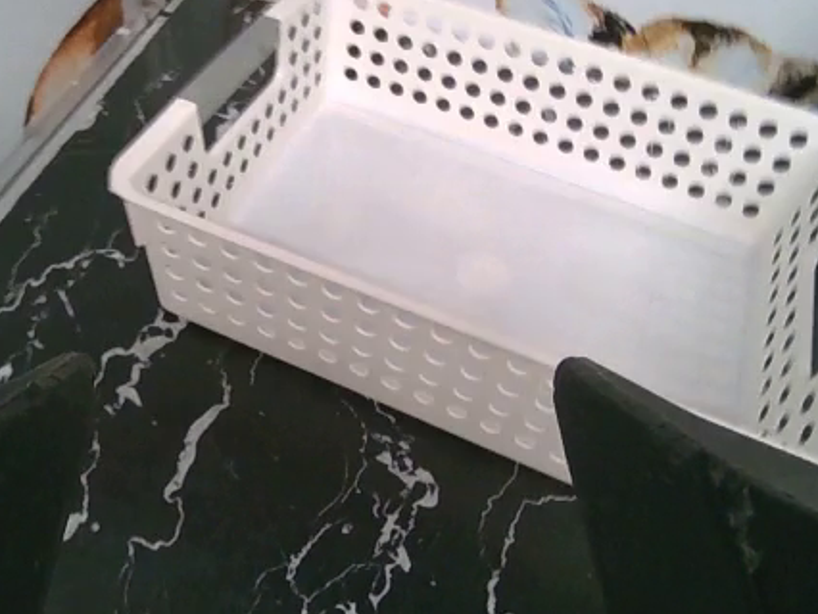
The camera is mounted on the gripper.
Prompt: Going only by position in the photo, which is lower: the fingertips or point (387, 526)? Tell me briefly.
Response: In the photo, point (387, 526) appears lower than the fingertips.

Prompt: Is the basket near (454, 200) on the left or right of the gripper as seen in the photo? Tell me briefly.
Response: Confirmed: right.

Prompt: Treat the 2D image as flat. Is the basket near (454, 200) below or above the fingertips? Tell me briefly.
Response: The basket near (454, 200) appears above the fingertips in the 2D image.

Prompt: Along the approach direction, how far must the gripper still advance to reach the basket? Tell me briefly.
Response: Roughly 223 millimetres.

